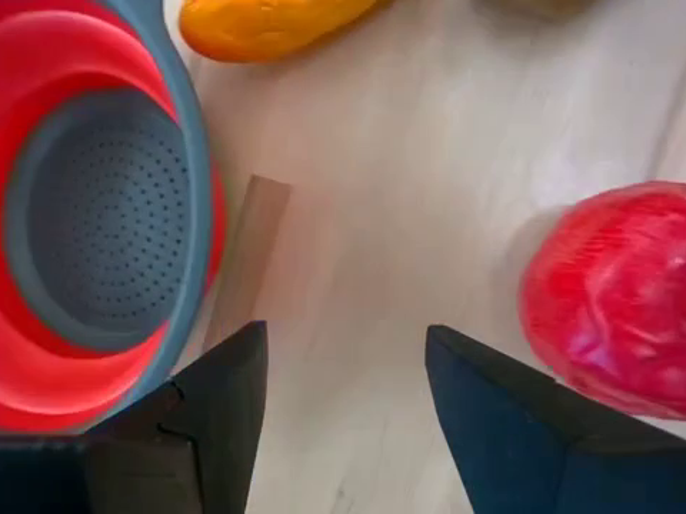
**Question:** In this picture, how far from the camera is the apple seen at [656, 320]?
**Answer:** 133 millimetres

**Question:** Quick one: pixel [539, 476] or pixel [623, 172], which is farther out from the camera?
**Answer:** pixel [623, 172]

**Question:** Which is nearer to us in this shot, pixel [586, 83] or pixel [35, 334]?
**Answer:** pixel [586, 83]

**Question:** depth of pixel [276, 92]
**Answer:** 225 millimetres

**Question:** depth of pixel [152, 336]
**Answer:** 228 millimetres

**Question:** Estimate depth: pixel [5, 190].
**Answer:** 244 millimetres

